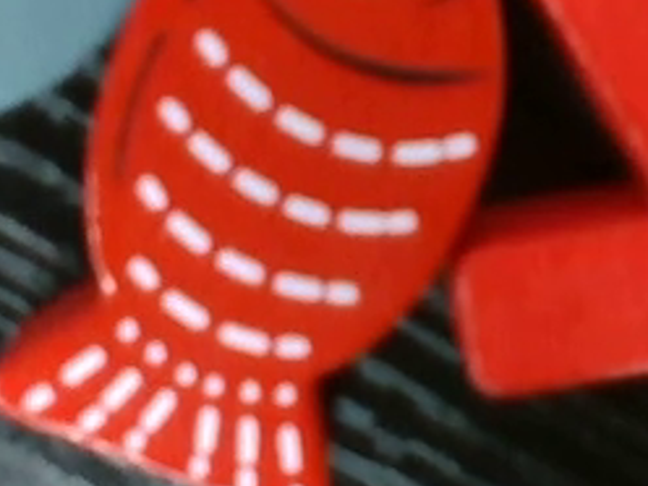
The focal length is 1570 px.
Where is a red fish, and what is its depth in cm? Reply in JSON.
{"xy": [270, 184], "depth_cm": 9.4}
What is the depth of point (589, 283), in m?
0.097
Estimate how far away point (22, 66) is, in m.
0.092
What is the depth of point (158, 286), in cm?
9.6
